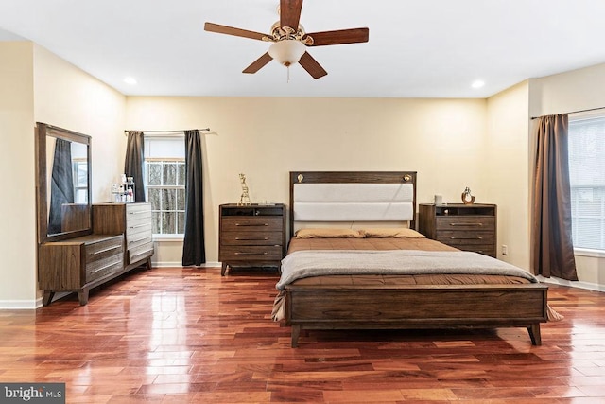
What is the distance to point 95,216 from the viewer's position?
4.42 meters

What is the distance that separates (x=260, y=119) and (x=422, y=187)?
109 inches

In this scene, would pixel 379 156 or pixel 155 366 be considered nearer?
pixel 155 366

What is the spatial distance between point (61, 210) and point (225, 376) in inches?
114

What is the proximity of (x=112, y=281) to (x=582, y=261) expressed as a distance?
19.8 feet

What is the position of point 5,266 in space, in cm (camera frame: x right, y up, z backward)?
(-302, -65, -349)

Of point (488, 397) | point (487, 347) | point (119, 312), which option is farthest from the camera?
point (119, 312)

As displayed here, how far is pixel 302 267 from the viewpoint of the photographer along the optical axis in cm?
279

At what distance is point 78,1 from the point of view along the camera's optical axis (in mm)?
2748

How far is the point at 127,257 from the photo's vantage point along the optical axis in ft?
14.8

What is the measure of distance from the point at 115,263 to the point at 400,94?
4.59 meters

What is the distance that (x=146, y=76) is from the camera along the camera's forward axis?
14.6 feet

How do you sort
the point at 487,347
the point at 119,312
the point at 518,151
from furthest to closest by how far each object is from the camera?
1. the point at 518,151
2. the point at 119,312
3. the point at 487,347

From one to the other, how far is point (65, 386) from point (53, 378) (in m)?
0.16

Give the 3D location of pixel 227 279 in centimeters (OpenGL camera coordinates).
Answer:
(-102, -105, -468)

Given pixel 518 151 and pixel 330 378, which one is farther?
pixel 518 151

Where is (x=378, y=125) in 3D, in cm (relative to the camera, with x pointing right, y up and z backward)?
(120, 121, -545)

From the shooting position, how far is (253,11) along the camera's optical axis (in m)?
2.90

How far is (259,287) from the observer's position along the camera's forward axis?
432 centimetres

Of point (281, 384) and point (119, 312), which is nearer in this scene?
point (281, 384)

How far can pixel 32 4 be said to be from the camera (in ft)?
9.13

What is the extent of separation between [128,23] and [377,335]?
11.4 feet

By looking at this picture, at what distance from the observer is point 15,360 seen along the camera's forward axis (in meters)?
2.40
